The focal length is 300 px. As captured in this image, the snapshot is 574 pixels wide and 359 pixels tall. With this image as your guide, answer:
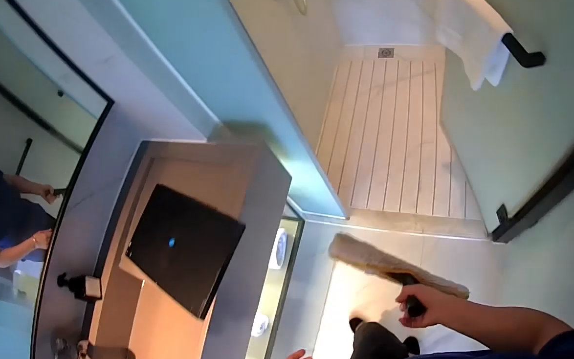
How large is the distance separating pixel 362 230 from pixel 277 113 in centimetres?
85.1

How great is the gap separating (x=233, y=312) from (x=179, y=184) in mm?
356

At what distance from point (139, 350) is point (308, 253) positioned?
86.4cm

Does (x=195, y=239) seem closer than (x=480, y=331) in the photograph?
No

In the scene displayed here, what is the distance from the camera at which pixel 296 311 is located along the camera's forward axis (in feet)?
4.234

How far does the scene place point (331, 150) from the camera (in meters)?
1.596

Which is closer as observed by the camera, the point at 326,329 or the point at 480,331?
the point at 480,331

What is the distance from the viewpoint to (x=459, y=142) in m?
1.312

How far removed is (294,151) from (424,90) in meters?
1.117

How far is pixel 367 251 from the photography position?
604 mm

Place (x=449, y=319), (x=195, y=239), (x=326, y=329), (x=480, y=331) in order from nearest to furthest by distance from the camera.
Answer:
(x=480, y=331)
(x=449, y=319)
(x=195, y=239)
(x=326, y=329)

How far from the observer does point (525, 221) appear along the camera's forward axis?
84.6 centimetres

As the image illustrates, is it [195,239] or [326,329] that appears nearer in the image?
[195,239]

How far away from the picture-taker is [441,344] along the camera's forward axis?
98.5 centimetres

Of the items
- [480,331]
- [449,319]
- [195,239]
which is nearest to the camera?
[480,331]

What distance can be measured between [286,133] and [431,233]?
860 millimetres

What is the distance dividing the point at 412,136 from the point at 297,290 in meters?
0.961

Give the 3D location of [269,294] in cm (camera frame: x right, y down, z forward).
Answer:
(-7.0, 42.7, 106.2)

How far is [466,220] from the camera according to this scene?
119.7cm

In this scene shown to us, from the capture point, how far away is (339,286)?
4.145 ft

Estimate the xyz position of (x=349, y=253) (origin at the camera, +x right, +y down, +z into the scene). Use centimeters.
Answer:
(12.9, 15.6, 60.6)

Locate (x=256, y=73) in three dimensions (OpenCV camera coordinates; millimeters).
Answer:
(-64, -213, 583)

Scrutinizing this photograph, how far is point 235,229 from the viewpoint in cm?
63.9
